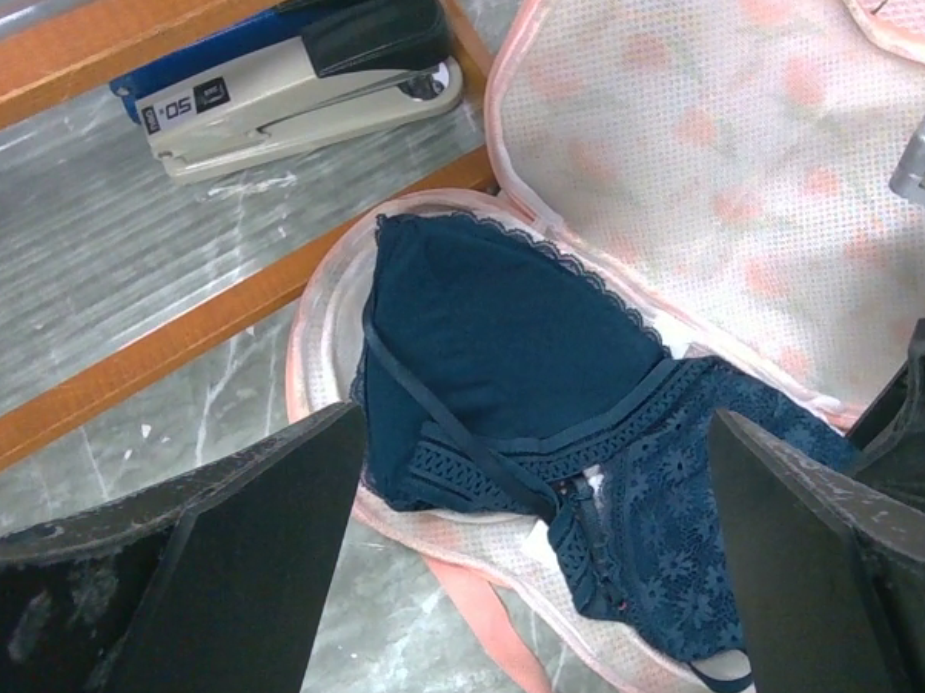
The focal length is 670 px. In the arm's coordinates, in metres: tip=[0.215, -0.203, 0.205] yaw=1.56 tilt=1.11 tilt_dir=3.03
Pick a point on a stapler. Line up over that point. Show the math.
Stapler: pixel (358, 77)
Where the gripper would land: (482, 453)
Offset right in the picture ≈ -0.065 m
Offset up in the picture ≈ 0.172 m
Picture right, in the arm's axes = (cos(yaw), sin(yaw)) = (cos(1.56), sin(1.56)) = (0.011, 1.000)
Picture up, in the arm's axes = (-sin(yaw), cos(yaw)) = (-1.000, 0.011)
Move = offset right × picture right + offset up × picture up = -0.065 × (0.011, 1.000) + 0.172 × (-1.000, 0.011) = (-0.173, -0.063) m
New position = tip + move = (0.215, -0.203) + (-0.173, -0.063) = (0.042, -0.266) m
Distance to move = √((-0.173)² + (-0.063)²) = 0.184 m
Already lined up (within 0.02 m)? 0.184 ≥ 0.02, so no
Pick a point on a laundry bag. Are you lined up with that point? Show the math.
Laundry bag: pixel (710, 96)
Where the gripper would land: (482, 453)
Offset right in the picture ≈ 0.101 m
Offset up in the picture ≈ 0.169 m
Picture right, in the arm's axes = (cos(yaw), sin(yaw)) = (cos(1.56), sin(1.56)) = (0.011, 1.000)
Picture up, in the arm's axes = (-sin(yaw), cos(yaw)) = (-1.000, 0.011)
Move = offset right × picture right + offset up × picture up = 0.101 × (0.011, 1.000) + 0.169 × (-1.000, 0.011) = (-0.168, 0.103) m
New position = tip + move = (0.215, -0.203) + (-0.168, 0.103) = (0.047, -0.100) m
Distance to move = √((-0.168)² + 0.103²) = 0.197 m
Lined up (within 0.02 m)? 0.197 ≥ 0.02, so no
